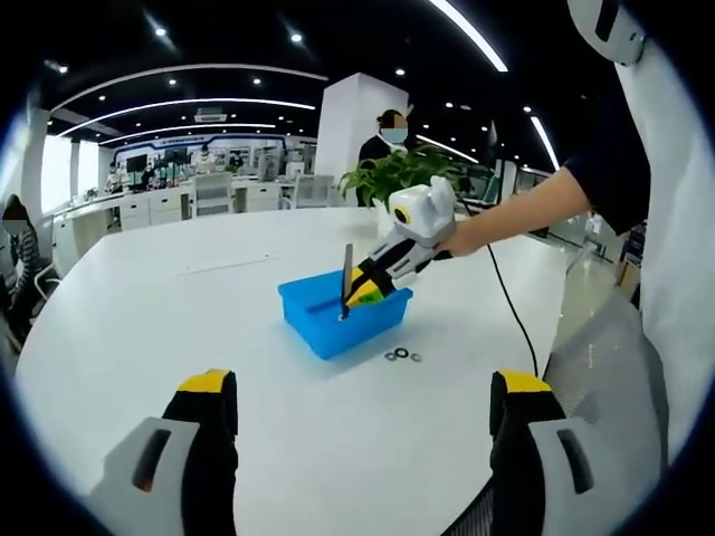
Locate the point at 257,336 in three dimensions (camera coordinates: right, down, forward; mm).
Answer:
(-141, 92, 288)

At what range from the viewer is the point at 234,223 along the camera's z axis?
0.811m

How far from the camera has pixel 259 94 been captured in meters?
3.571

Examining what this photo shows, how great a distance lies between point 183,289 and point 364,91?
3648 millimetres

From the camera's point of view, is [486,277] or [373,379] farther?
[486,277]

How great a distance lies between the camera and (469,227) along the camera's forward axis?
0.995ft

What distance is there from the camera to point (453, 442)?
0.559 feet

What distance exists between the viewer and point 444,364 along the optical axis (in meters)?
0.279

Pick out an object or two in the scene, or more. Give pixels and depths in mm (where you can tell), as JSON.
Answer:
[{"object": "potted plant", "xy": [397, 172], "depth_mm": 689}, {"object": "container", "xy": [325, 324]}]

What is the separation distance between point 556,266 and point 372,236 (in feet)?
2.894

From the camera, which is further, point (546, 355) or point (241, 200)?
point (241, 200)

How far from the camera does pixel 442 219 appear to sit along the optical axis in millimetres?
278

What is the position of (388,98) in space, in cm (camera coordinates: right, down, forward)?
(41.5, -271.2, 304.1)

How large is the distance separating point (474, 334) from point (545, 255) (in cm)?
105.7

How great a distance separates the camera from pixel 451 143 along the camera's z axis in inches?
180.81

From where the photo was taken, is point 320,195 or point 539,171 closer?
point 320,195

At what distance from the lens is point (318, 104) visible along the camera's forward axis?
421.5 centimetres

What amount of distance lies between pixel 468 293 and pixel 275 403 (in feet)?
1.442
